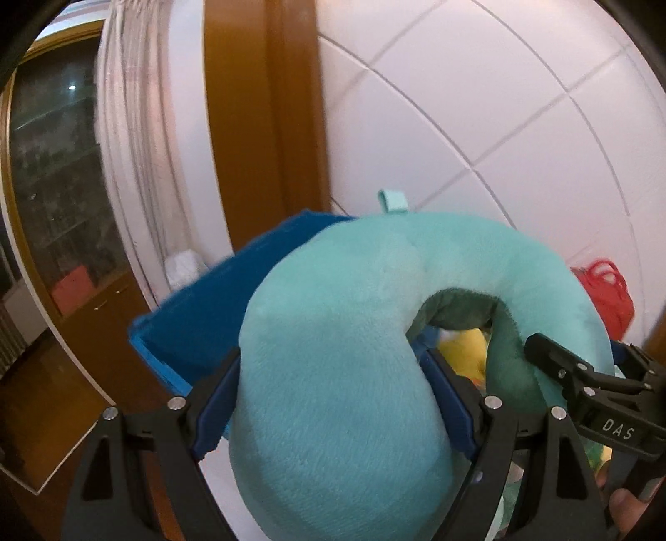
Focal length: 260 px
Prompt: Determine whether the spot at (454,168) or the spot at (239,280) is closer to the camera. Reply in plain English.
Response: That's the spot at (239,280).

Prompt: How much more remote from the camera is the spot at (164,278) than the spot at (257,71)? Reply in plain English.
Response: About 58 cm.

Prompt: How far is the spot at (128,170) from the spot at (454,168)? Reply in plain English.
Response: Just about 131 cm.

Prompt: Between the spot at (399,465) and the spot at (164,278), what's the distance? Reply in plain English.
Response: About 138 cm, straight-line.

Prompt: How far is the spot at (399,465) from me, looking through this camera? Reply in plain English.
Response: Depth: 7 cm.

